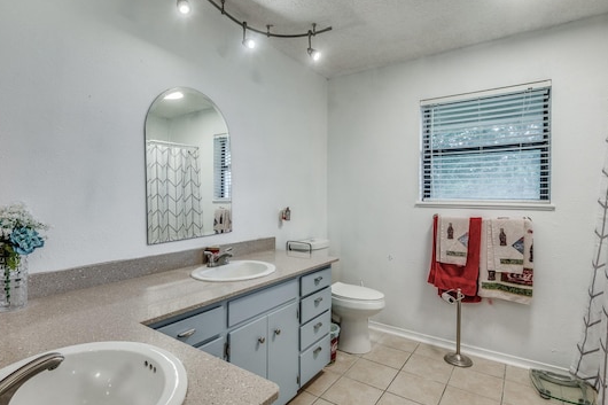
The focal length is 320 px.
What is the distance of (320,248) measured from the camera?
275 centimetres

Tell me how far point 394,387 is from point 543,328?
1.20m

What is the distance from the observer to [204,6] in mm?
2037

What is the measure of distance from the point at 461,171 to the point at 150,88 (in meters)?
2.36

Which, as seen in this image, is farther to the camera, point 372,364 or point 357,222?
point 357,222

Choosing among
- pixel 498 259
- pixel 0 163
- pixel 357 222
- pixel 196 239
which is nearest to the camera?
pixel 0 163

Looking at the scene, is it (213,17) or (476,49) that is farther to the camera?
(476,49)

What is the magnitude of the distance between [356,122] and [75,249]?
8.24 ft

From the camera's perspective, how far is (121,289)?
1480 millimetres

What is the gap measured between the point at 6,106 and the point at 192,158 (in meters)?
0.89

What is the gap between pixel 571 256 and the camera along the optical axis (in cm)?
228

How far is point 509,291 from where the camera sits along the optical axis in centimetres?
239

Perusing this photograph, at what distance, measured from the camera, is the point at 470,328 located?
2608 mm

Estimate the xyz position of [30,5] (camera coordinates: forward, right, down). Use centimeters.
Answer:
(133, -115, -83)

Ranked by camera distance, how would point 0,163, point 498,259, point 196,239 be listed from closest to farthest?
1. point 0,163
2. point 196,239
3. point 498,259

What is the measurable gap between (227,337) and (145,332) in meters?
0.54

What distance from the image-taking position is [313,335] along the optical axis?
2117 millimetres

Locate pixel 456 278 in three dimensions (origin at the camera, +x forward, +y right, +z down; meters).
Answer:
(2.56, 1.19, 0.60)

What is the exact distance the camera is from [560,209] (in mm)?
2308

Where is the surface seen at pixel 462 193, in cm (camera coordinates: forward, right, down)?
(268, 130, -7)

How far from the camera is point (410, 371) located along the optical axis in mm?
2326

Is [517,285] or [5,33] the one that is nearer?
[5,33]

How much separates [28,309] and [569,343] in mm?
3165
